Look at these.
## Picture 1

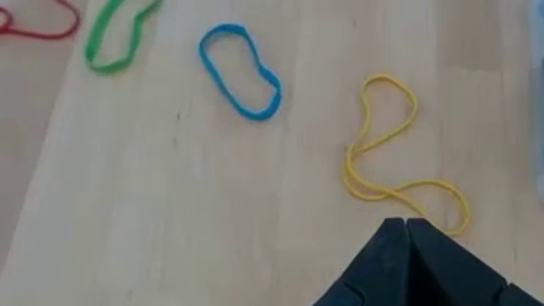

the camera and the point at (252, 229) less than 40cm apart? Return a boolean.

true

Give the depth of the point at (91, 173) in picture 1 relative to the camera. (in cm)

29.6

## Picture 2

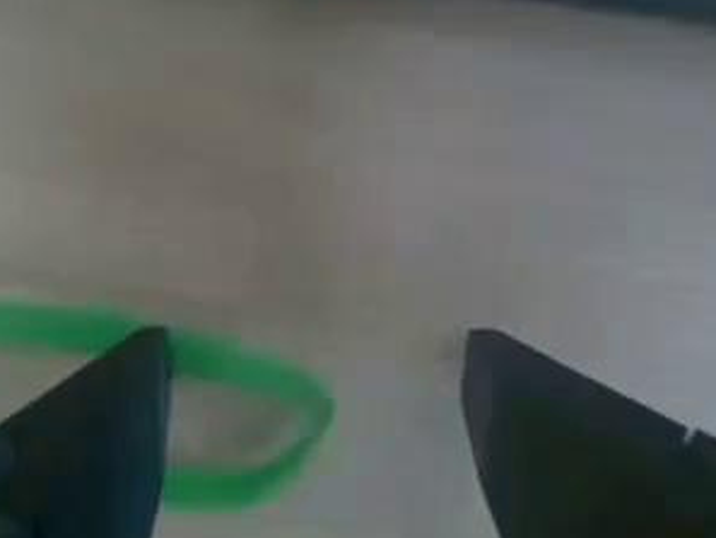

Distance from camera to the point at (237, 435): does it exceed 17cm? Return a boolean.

false

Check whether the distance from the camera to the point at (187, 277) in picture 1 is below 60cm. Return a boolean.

true

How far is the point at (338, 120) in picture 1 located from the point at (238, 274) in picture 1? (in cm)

11.0

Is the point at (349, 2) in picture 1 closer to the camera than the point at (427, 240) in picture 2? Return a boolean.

false

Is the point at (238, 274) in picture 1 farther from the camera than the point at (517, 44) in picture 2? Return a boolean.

true

